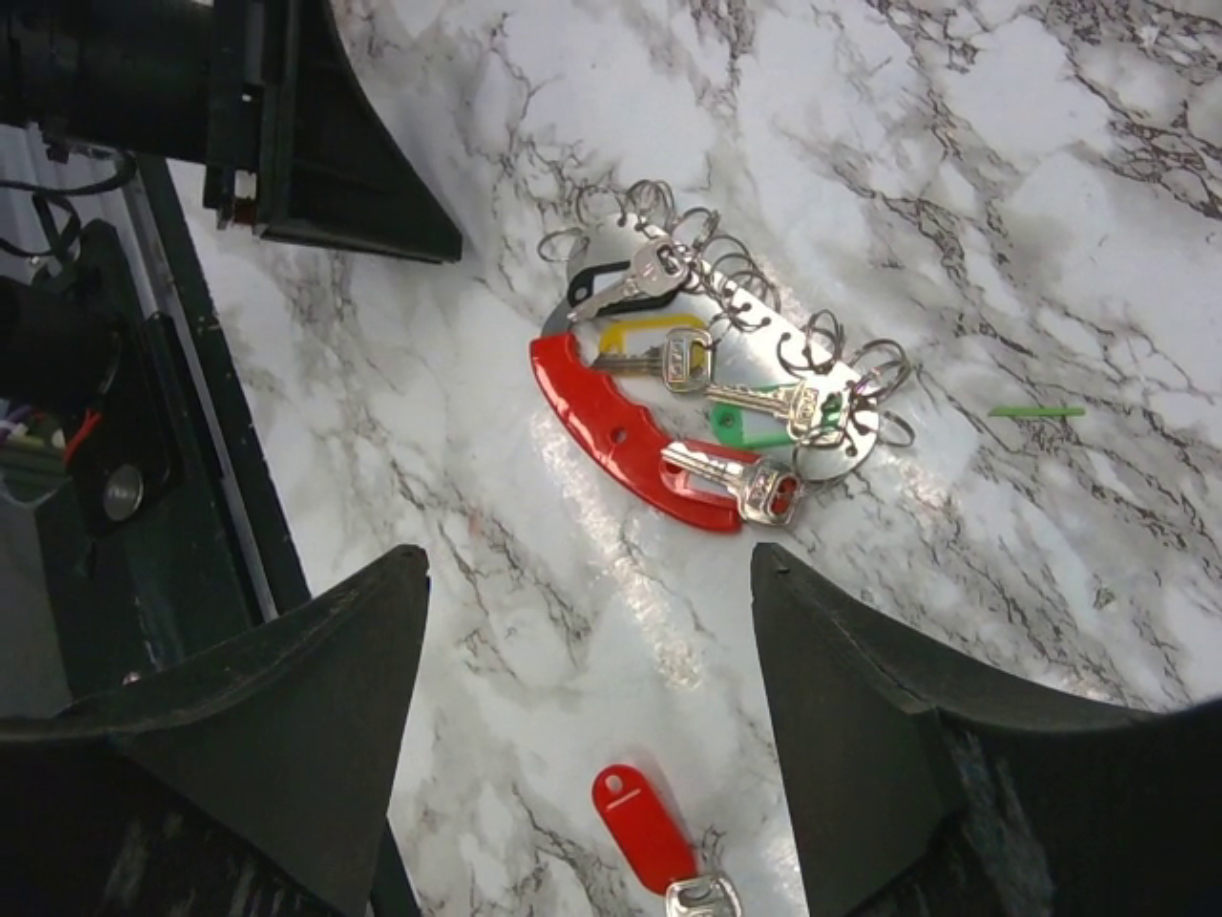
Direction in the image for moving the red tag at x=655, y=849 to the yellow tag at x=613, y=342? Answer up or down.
Up.
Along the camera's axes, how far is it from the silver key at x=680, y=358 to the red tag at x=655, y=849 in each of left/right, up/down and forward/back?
Left: 1.1cm, down: 17.5cm, back: 3.3cm.
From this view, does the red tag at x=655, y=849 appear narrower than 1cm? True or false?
False.
